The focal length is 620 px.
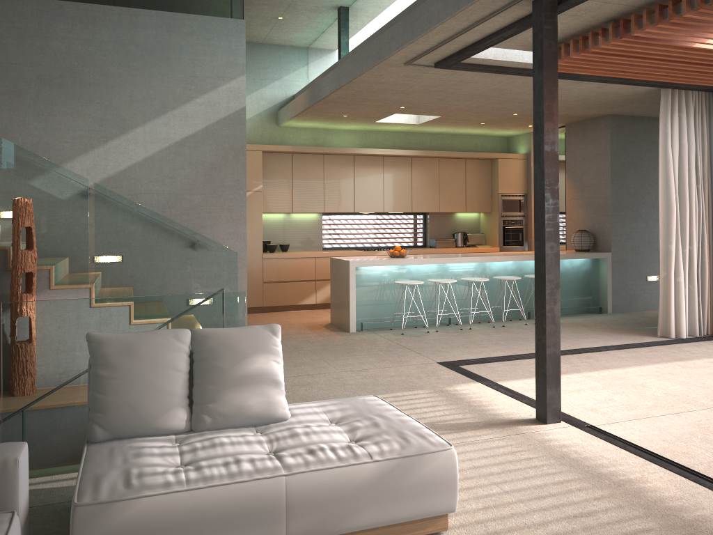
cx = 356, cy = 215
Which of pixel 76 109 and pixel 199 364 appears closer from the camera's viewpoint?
pixel 199 364

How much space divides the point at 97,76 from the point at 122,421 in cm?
491

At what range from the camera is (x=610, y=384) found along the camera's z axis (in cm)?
529

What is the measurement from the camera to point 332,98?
25.6ft

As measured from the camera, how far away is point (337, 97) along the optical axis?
7.71 metres

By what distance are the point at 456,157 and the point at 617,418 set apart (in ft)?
22.0

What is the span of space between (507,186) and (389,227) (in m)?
2.22

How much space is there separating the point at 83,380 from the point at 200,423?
94 centimetres

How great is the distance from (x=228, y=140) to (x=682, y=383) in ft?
17.2

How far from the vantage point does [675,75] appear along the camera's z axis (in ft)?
19.1

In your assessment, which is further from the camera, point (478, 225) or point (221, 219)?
point (478, 225)

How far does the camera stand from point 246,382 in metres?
3.06

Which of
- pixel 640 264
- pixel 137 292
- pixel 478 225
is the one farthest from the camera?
pixel 478 225

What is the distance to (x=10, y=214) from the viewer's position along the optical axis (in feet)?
17.2

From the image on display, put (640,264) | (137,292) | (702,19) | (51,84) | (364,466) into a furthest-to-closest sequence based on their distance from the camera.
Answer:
1. (640,264)
2. (51,84)
3. (137,292)
4. (702,19)
5. (364,466)

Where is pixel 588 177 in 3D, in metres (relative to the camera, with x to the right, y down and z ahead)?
(3.61, -0.59, 9.59)

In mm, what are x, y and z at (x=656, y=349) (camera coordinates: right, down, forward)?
(3271, 1453, 6698)

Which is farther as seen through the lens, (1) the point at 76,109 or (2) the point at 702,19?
(1) the point at 76,109

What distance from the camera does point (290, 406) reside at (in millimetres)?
3400

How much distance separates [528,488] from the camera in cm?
322

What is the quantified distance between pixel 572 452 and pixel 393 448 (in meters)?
1.57

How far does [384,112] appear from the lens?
29.0ft

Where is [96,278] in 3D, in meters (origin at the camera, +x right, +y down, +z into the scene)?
(-2.32, 0.56, 5.48)
